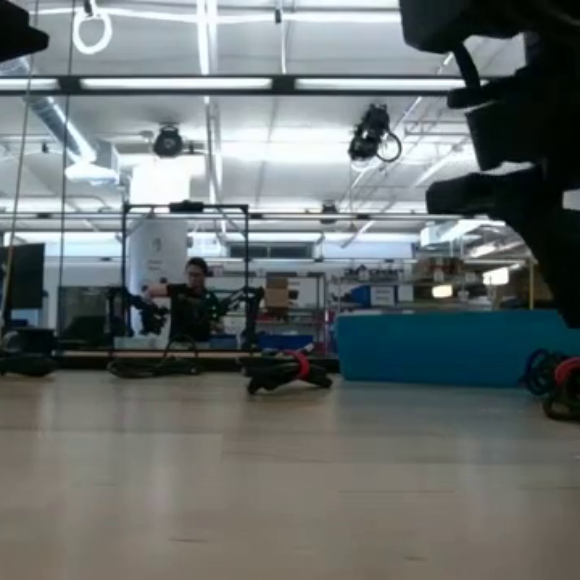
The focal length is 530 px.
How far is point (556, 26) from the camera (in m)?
0.272
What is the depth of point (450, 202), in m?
0.325
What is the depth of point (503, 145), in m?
0.248
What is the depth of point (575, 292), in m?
0.298
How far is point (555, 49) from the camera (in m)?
0.274
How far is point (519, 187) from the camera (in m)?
0.299
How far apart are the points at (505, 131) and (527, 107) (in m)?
0.014
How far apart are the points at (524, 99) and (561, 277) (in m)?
0.112
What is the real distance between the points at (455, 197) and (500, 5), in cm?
10.8
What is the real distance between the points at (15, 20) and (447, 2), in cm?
27.0
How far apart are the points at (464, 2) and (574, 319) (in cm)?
17.9
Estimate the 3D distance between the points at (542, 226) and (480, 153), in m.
0.067
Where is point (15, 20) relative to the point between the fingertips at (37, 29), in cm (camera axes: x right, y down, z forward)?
-0.6, 0.6, -2.5
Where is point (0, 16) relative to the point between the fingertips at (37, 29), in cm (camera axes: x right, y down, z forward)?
-1.5, 0.5, -2.8
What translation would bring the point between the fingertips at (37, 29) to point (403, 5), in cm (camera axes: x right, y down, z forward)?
22.6, 3.9, -10.5
